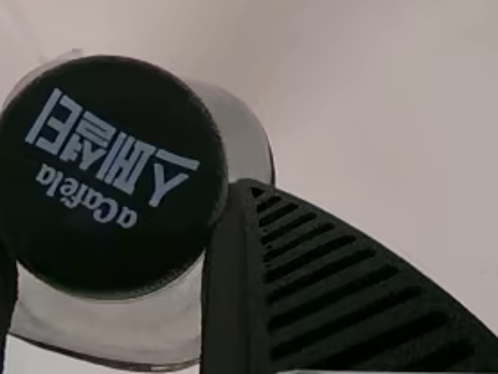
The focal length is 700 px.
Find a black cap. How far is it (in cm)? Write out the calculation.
Pixel: (105, 168)
Edge pixels: (105, 56), (105, 297)
Size in the image = 297 − 56 = 241 px
Physical size ≈ 3.8 cm
Depth = focal length × physical size ÷ size in the image = 700 × 3.8 ÷ 241 = 11.0 cm
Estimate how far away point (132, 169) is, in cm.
10.9
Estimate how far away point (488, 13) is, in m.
0.404
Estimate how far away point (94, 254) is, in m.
0.106
